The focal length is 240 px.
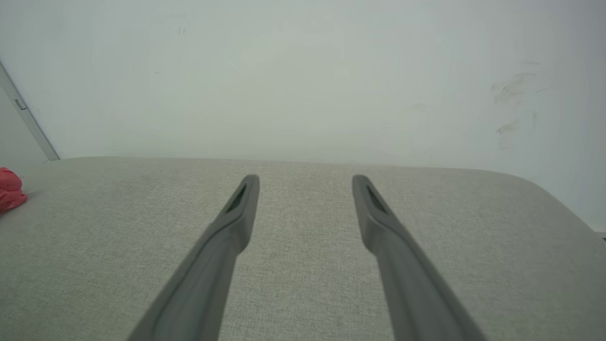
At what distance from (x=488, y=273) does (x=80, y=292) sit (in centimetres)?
43.2

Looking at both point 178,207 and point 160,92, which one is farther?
point 160,92

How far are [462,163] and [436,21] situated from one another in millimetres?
340

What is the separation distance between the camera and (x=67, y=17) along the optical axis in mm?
559

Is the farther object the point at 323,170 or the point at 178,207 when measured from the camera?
the point at 323,170

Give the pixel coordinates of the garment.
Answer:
(6, 193)

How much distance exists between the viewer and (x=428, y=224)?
30.1cm

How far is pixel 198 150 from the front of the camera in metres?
0.701

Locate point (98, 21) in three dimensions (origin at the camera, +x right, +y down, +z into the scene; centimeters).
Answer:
(-51.5, -37.5, 55.4)

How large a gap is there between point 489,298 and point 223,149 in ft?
2.127

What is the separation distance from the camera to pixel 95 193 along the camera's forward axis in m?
0.393

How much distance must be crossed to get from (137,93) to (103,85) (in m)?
0.111

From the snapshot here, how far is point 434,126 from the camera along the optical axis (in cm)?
55.7

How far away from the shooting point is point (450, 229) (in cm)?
29.4

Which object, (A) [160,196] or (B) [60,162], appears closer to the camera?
(A) [160,196]

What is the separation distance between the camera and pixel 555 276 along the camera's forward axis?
23.2 centimetres

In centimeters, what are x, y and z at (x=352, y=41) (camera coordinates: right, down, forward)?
(10.6, -27.8, 49.7)

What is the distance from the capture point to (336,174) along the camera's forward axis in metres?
0.419
